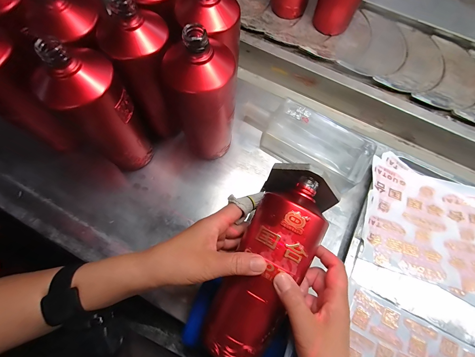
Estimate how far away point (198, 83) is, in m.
0.30
